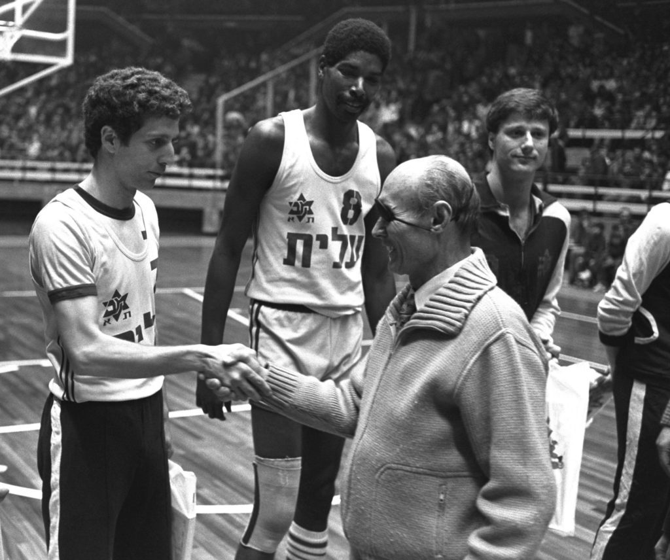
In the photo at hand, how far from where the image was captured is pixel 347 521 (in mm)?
1909

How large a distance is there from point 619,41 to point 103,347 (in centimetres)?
1838

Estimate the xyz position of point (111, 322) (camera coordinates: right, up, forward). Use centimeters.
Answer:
(-59, -11, 238)

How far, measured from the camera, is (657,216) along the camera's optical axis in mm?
2885

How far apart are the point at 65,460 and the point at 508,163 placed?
1697mm

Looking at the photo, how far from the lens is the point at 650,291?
3.03 metres

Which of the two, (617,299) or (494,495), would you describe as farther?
(617,299)

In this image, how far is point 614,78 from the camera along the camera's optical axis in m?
17.8

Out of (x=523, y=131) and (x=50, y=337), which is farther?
(x=523, y=131)

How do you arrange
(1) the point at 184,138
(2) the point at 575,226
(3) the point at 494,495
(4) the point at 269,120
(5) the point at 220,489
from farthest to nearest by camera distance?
(1) the point at 184,138 → (2) the point at 575,226 → (5) the point at 220,489 → (4) the point at 269,120 → (3) the point at 494,495

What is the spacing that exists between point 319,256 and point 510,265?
0.66 m

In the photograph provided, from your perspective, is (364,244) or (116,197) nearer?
(116,197)

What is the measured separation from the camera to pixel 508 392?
1.72m

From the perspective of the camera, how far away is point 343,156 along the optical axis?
2.98m

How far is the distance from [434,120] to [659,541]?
16.3 meters

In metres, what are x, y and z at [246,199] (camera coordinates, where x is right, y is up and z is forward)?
(-0.28, 0.25, 2.88)

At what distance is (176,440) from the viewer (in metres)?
5.56

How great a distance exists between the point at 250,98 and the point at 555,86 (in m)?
7.70

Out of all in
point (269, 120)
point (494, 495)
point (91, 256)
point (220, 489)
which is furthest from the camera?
point (220, 489)

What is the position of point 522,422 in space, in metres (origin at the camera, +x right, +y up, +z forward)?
(0.35, -0.27, 1.71)

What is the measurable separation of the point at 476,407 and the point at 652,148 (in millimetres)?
14218

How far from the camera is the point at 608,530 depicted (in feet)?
9.89

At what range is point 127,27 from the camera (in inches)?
1046
